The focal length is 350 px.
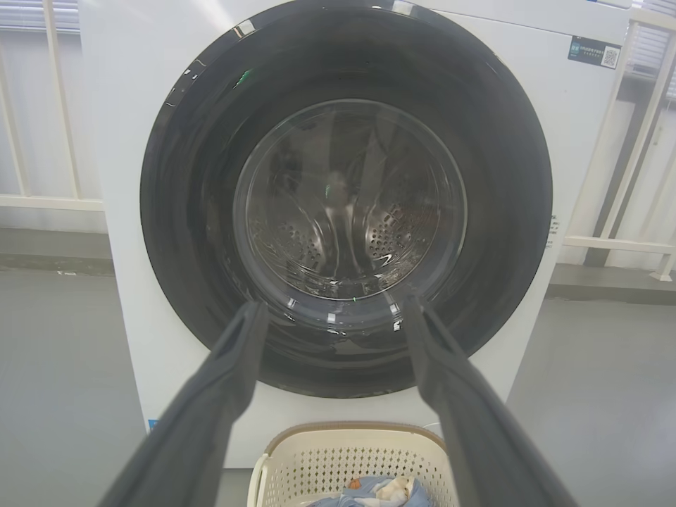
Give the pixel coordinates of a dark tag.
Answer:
(593, 52)

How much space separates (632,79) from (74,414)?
2.006 metres

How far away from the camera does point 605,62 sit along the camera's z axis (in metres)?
0.396

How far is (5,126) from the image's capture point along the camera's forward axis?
3.914ft

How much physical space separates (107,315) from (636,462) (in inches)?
55.87

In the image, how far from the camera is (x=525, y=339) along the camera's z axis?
1.734 feet

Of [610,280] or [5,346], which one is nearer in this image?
[5,346]

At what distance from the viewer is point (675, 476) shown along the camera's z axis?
647mm

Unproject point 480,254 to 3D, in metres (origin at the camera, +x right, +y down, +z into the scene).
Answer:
(0.189, 0.002, 0.453)

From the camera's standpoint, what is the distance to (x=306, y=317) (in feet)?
1.622

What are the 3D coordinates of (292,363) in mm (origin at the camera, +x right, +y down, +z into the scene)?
(-62, 154, 477)

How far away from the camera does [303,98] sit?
0.386 m

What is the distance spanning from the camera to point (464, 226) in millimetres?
453

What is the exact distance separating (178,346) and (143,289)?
95mm

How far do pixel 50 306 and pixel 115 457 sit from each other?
2.333 ft

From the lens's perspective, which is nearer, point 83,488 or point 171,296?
point 171,296

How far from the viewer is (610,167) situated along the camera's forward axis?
1.406 m

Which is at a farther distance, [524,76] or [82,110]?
[82,110]
